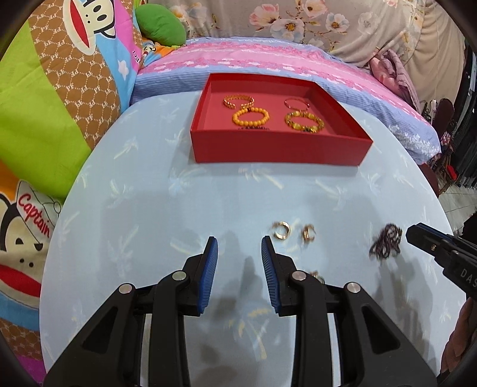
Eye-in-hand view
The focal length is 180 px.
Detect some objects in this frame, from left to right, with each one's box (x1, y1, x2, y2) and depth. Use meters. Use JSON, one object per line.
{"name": "colorful monkey cushion", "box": [141, 37, 180, 68], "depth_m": 0.488}
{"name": "red box", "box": [191, 73, 373, 166], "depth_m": 0.194}
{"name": "gold bracelet", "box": [232, 107, 270, 128], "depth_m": 0.278}
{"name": "gold ring", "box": [272, 221, 291, 240], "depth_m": 0.176}
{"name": "gold bracelet", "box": [285, 111, 325, 133], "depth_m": 0.277}
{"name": "gold ring", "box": [302, 224, 316, 244], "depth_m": 0.166}
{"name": "dark braided bracelet", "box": [369, 224, 402, 259], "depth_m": 0.161}

